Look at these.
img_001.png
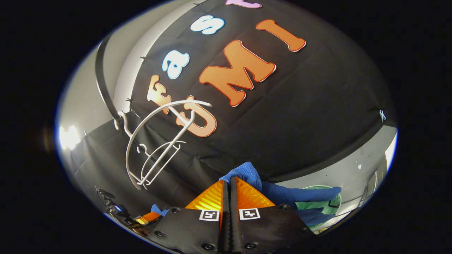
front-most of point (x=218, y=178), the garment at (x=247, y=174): The garment at (x=247, y=174)
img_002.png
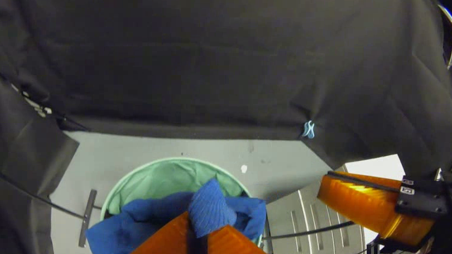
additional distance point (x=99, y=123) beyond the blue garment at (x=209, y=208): 69.4 centimetres
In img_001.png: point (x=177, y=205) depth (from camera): 64.1 centimetres
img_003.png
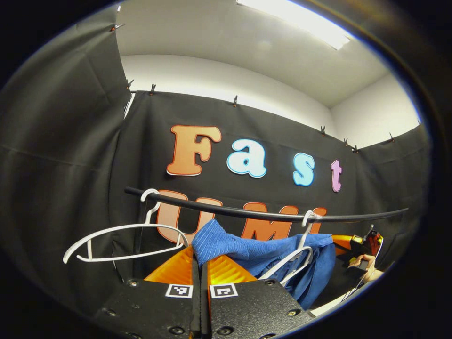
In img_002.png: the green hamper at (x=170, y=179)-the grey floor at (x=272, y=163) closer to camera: The green hamper
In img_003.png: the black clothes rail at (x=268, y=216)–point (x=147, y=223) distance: 25.5 centimetres
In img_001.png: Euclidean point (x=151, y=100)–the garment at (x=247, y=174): 103.8 centimetres
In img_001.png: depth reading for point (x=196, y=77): 61.5 centimetres
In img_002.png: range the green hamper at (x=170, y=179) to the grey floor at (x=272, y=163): 74.4 centimetres
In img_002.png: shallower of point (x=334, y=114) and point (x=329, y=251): Point (x=329, y=251)
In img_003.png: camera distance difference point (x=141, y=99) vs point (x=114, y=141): 12.7 centimetres
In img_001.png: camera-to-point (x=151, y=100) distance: 81.7 centimetres
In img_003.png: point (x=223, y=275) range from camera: 8.2 centimetres
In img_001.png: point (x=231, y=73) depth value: 55.7 centimetres
